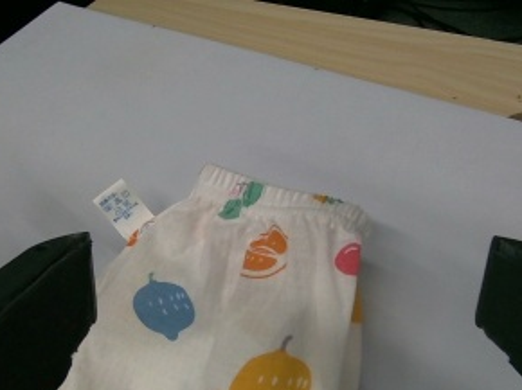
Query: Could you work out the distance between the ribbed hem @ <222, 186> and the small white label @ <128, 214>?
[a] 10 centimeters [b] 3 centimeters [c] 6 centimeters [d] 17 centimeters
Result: c
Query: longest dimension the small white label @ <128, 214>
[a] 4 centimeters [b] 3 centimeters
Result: b
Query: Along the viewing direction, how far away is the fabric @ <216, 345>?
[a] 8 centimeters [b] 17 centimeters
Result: b
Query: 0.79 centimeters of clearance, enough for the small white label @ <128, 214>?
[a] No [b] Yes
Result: a
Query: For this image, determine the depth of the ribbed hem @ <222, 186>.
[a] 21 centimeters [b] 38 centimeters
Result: a
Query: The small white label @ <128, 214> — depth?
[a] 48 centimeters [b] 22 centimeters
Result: b
